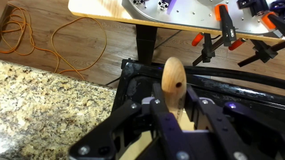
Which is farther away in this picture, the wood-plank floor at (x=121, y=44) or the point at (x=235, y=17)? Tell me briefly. The wood-plank floor at (x=121, y=44), I'd say.
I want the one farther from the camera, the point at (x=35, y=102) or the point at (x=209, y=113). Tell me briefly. It's the point at (x=35, y=102).
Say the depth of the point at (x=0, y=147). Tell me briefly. Its depth is about 38.0cm.
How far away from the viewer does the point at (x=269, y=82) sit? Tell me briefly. Looks like 43.5cm.
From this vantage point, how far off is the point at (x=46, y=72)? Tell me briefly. 41.3cm or so.
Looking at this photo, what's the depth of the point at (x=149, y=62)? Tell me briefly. It's roughly 93.9cm from the lens.
